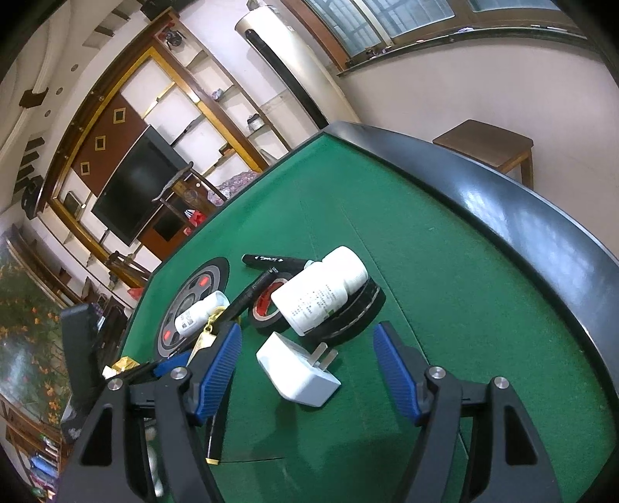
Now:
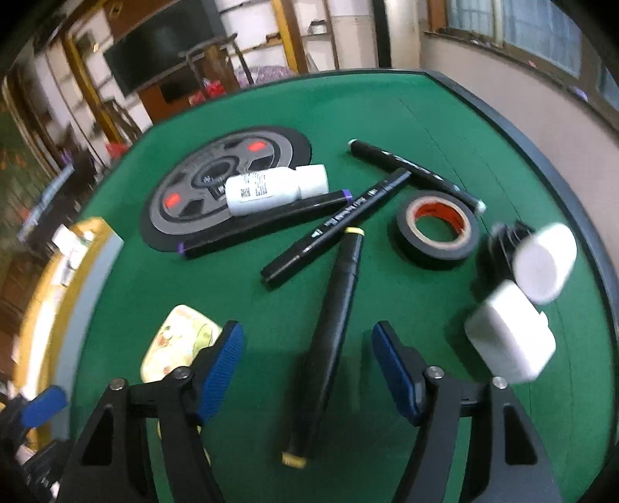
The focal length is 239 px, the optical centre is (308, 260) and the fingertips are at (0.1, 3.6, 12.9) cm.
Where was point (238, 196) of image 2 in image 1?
[181, 328]
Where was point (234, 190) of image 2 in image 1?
[179, 325]
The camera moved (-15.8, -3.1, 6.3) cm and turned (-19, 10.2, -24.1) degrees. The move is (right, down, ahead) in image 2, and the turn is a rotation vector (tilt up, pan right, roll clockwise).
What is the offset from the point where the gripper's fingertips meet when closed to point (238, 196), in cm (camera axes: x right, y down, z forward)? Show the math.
In image 1: (181, 328)
Lens distortion: too large to triangulate
Depth ≈ 17.3 cm
Right of the camera ≈ -5.4 cm
Down from the camera ≈ -4.9 cm
Offset = (right, down, depth) - fingertips = (-5.4, -4.9, 17.3) - (0.1, 3.6, 12.9) = (-5.5, -8.5, 4.4) cm
Between the fingers? no
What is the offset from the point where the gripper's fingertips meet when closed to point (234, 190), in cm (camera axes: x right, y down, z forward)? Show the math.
In image 1: (179, 325)
Lens distortion: too large to triangulate
Depth ≈ 17.3 cm
Right of the camera ≈ -5.7 cm
Down from the camera ≈ -5.5 cm
Offset = (right, down, depth) - fingertips = (-5.7, -5.5, 17.3) - (0.1, 3.6, 12.9) = (-5.8, -9.1, 4.4) cm
Between the fingers? no
